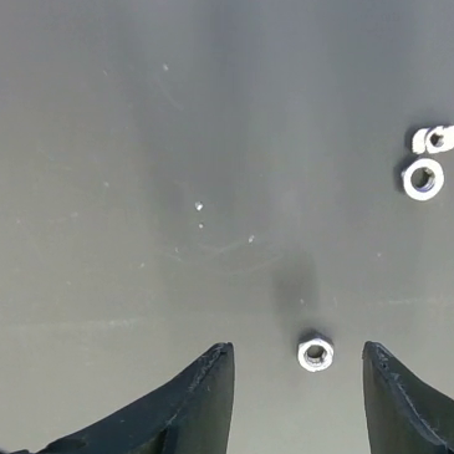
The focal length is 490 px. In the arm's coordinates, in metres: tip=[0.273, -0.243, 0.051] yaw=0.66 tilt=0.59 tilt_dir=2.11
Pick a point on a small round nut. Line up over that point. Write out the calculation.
Small round nut: at (316, 352)
Going straight down, the gripper lands at: (290, 314)
Offset right in the picture ≈ 0.010 m
Offset up in the picture ≈ -0.017 m
Picture right, in the arm's axes = (cos(yaw), sin(yaw)) = (cos(0.66), sin(0.66)) = (0.790, 0.613)
Picture up, in the arm's axes = (-sin(yaw), cos(yaw)) = (-0.613, 0.790)
Move = offset right × picture right + offset up × picture up = 0.010 × (0.790, 0.613) + (-0.017) × (-0.613, 0.790) = (0.018, -0.007) m
Goal = tip + move = (0.273, -0.243) + (0.018, -0.007) = (0.291, -0.250) m
Length of the move = √(0.018² + (-0.007)²) = 0.019 m
Lined up to begin with (within 0.02 m)? 0.019 < 0.02, so yes
